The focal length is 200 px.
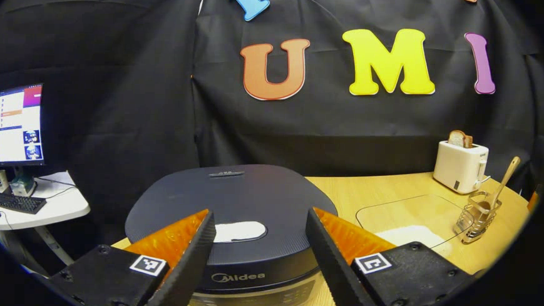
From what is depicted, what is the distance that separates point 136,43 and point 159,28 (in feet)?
0.494

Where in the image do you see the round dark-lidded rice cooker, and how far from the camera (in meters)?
(233,216), 0.172 meters

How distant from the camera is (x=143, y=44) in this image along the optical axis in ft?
2.094

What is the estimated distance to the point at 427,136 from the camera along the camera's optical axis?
1.810 ft

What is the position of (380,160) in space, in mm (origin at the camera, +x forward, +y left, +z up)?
(659, -401, -41)

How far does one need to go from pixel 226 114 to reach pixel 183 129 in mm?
238

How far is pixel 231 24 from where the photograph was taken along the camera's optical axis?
0.761 m

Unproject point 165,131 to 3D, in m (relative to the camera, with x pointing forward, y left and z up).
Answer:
(0.803, 0.479, 0.099)

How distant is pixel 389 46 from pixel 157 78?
964 mm

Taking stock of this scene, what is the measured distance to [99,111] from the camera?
0.592 m

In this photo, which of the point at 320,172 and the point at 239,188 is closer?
the point at 239,188

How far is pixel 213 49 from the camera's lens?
79.5 centimetres

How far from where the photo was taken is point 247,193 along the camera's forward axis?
216 mm

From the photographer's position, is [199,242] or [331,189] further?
[331,189]

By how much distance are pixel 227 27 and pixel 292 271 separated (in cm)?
104.1

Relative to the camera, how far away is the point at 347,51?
1.927 feet

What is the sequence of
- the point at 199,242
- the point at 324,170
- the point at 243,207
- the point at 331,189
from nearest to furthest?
1. the point at 199,242
2. the point at 243,207
3. the point at 331,189
4. the point at 324,170

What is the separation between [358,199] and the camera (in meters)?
0.519
